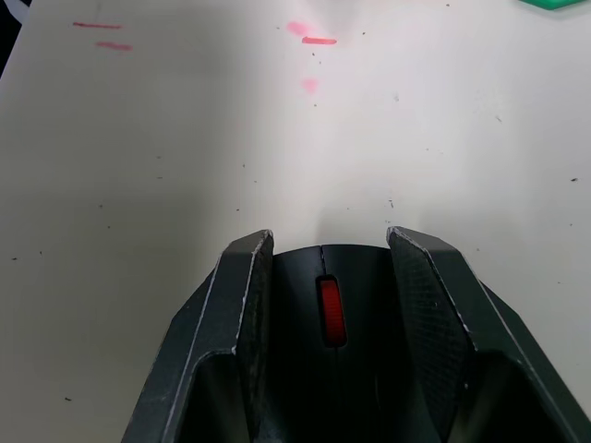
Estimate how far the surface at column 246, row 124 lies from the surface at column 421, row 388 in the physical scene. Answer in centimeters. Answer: about 11.4 cm
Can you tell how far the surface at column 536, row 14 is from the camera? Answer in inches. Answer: about 6.4 in
